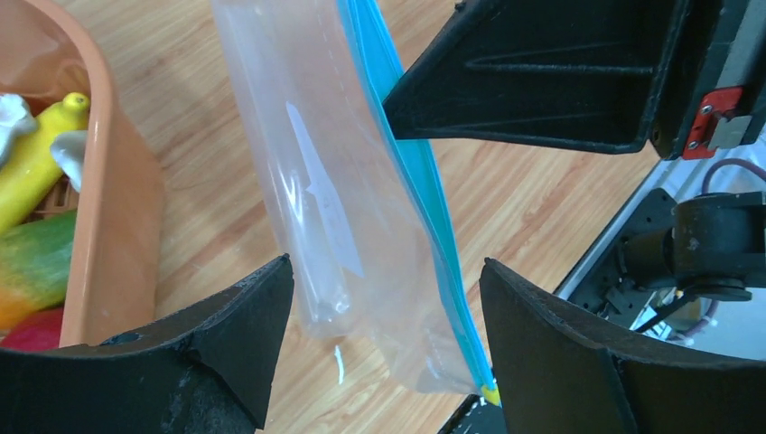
**How far am I from the yellow banana at [36, 158], measured at the fingertips? Use a full sentence.**
From the end effector fingertips to the yellow banana at [36, 158] it is 29.1 centimeters.

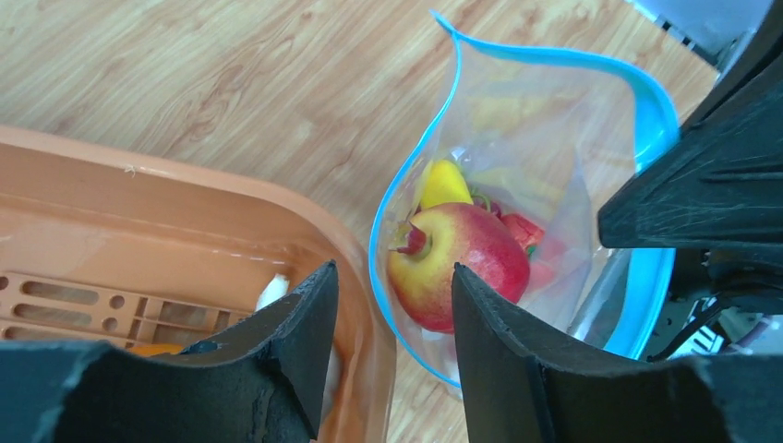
**How far am I from the red-yellow apple at [482, 247], measured at the fingertips? Use a full sentence.**
From the end effector fingertips to the red-yellow apple at [482, 247] it is 5.7 centimeters.

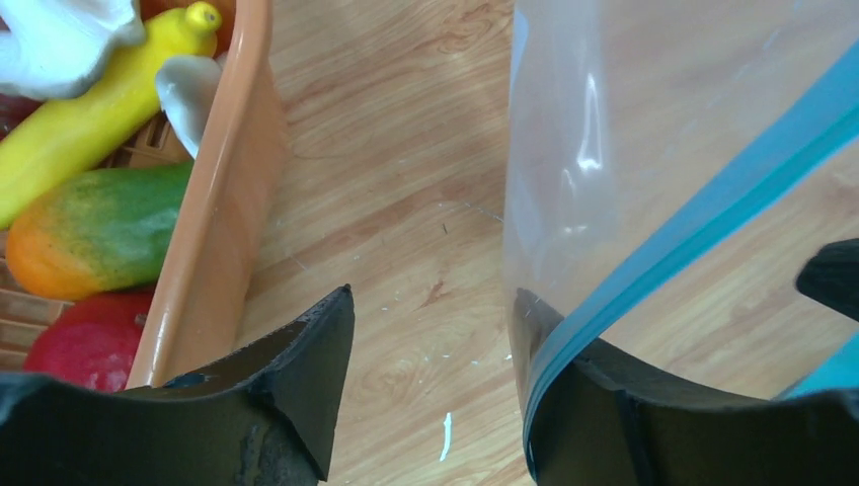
**How far am I from the bag at [648, 152], measured at the fingertips? Use a full sentence.**
From the end effector fingertips to the bag at [648, 152] it is 26.7 centimeters.

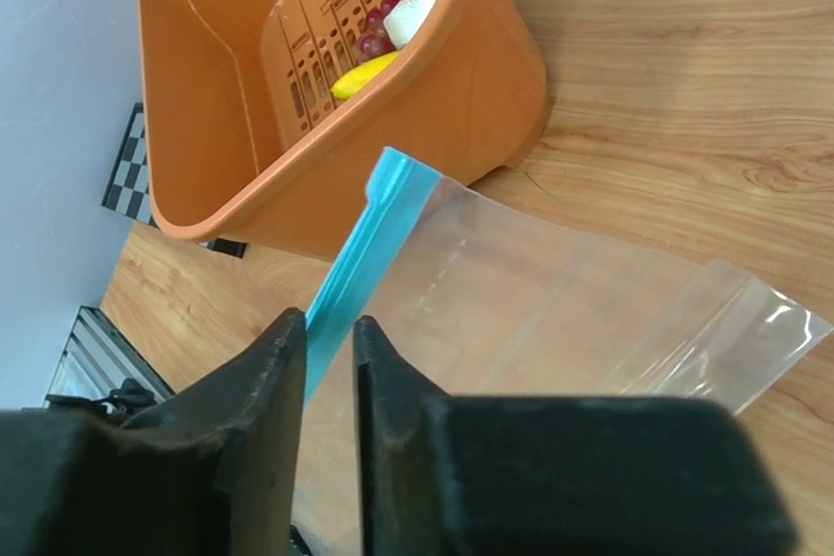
**How far am I from the zipper strip at [362, 249], measured at the fingertips? Use a full sentence.**
From the end effector fingertips to the zipper strip at [362, 249] it is 2.3 centimeters.

